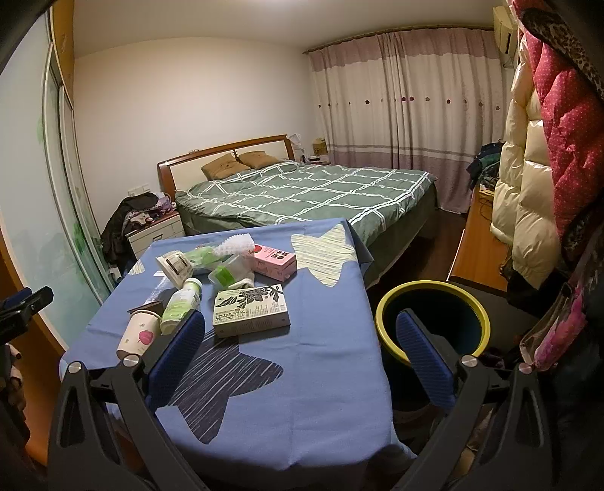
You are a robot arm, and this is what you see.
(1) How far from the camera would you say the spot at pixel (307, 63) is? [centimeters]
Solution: ~301.7 centimeters
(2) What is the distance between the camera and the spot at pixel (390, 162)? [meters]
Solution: ~2.880 meters
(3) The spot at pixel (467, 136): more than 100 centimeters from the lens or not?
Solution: yes
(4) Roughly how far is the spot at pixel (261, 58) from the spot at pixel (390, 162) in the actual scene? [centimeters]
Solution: ~240.3 centimeters
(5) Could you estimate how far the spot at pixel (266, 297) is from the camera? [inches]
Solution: ~14.4 inches
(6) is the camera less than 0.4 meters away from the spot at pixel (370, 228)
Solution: no
